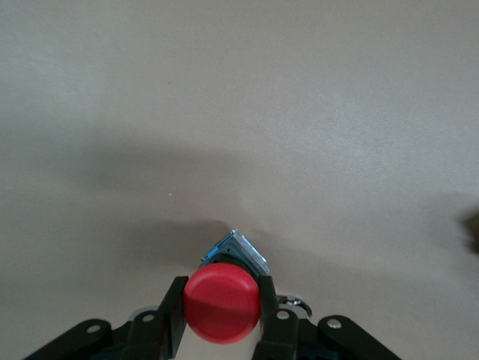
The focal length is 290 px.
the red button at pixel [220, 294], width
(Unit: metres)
about 0.036 m
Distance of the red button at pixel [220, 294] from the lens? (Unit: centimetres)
about 13.5 cm
